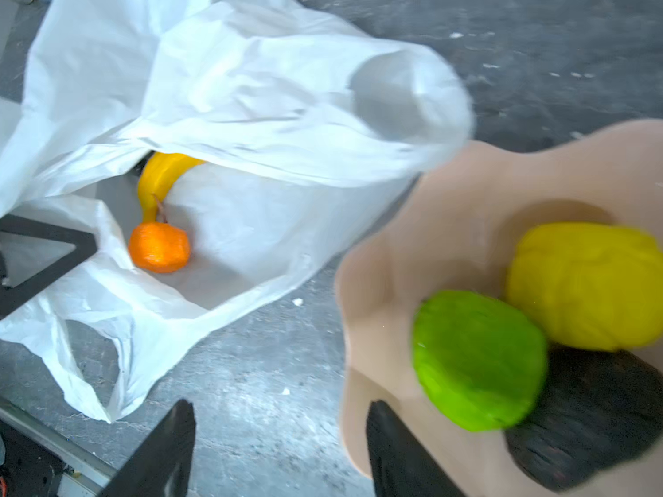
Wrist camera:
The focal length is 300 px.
The plate @ (450, 207) from the surface at (536, 4), distance?
A: 4.5 inches B: 7.6 inches C: 2.6 inches D: 1.6 inches
Answer: B: 7.6 inches
Which one is closer up, the plate @ (450, 207) or the banana @ (169, 170)?
A: the banana B: the plate
Answer: B: the plate
From where this photo was taken, how far away is the yellow fruit @ (590, 286)?
A: 7.2 inches B: 16.2 inches C: 24.4 inches D: 10.8 inches
Answer: A: 7.2 inches
How far off is the surface at (470, 152) from whoever took this picture?
A: 13.9 inches B: 24.2 inches C: 7.9 inches
Answer: C: 7.9 inches
Any idea how far the yellow fruit @ (590, 286) is from the banana @ (169, 170)?
A: 12.8 inches B: 8.4 inches
Answer: A: 12.8 inches
How far is the surface at (469, 436) located from the surface at (470, 152)?
A: 11.5 inches B: 7.3 inches C: 28.5 inches D: 18.1 inches
Answer: B: 7.3 inches
What's the camera's distance to the surface at (469, 436)?
A: 9.3 inches B: 4.5 inches
Answer: A: 9.3 inches
